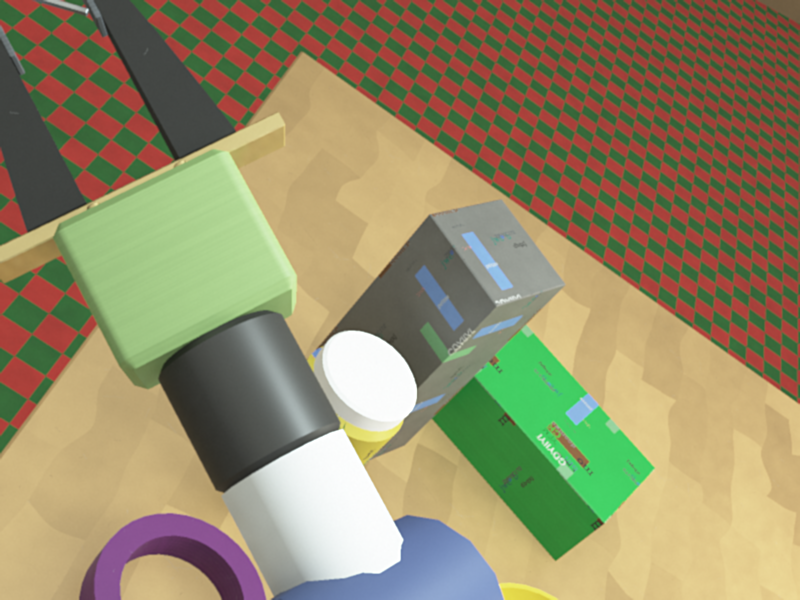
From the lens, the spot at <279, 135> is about 46.3 cm away.
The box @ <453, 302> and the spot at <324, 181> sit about 32.8 cm from each other.
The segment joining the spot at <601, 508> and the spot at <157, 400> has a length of 32.4 cm.
